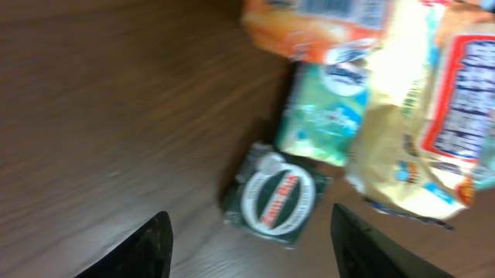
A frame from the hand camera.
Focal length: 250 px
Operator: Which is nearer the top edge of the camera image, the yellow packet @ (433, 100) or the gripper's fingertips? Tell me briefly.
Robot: The yellow packet @ (433, 100) is nearer the top of the camera image than the gripper's fingertips.
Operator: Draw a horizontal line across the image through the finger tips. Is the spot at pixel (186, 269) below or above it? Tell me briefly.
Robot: The spot at pixel (186, 269) appears below the finger tips in the image.
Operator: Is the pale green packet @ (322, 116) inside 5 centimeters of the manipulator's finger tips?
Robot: no
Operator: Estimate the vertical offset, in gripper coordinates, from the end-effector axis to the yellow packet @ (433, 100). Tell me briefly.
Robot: You'd move 2.5 centimeters up.
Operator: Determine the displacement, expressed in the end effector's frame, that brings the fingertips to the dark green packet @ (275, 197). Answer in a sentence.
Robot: The gripper should go 2.2 centimeters to the right, 4.3 centimeters down and 7.6 centimeters forward.
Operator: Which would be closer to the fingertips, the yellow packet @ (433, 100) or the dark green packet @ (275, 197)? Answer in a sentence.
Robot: Between the yellow packet @ (433, 100) and the dark green packet @ (275, 197), the closer to the fingers is the dark green packet.
